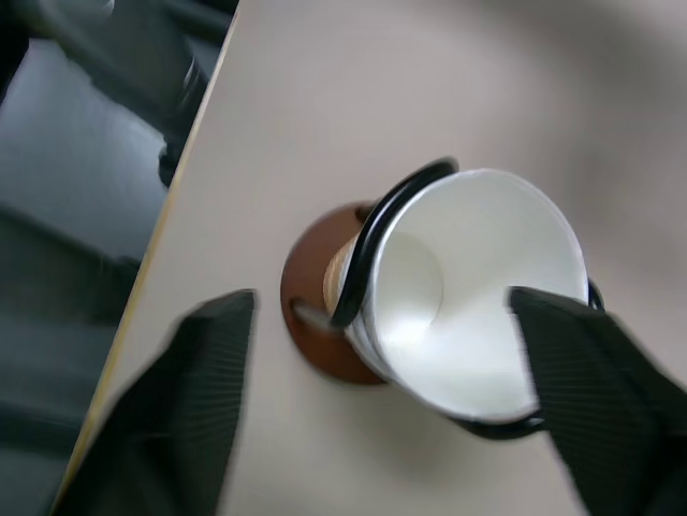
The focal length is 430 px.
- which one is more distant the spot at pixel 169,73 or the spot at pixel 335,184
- The spot at pixel 169,73
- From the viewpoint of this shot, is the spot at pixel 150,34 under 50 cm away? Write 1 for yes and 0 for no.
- 1
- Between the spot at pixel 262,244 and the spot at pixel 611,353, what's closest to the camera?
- The spot at pixel 611,353
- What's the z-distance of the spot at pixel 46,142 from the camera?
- 87.3 cm
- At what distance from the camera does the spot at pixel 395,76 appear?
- 27.9 cm
